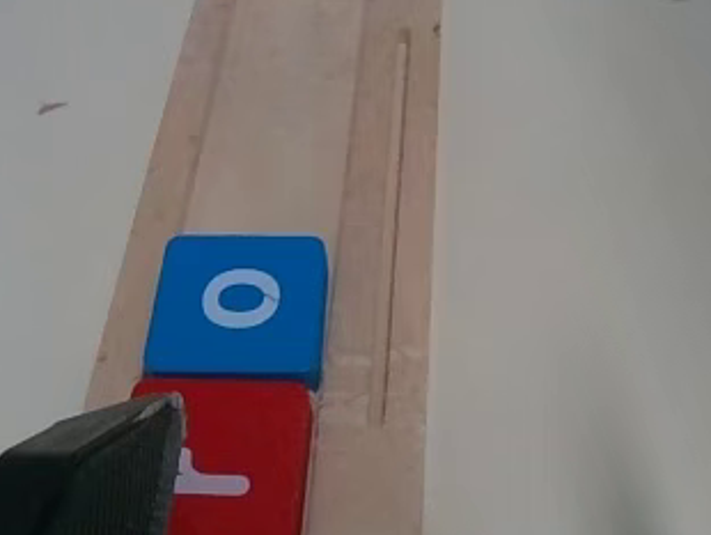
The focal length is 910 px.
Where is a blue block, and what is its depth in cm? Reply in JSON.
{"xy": [239, 297], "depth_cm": 16.3}
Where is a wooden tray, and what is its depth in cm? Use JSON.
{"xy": [306, 95], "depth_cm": 20.3}
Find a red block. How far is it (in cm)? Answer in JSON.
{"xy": [248, 428], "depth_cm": 14.9}
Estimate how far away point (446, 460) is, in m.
0.16
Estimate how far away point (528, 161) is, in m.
0.20
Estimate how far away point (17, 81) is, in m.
0.21
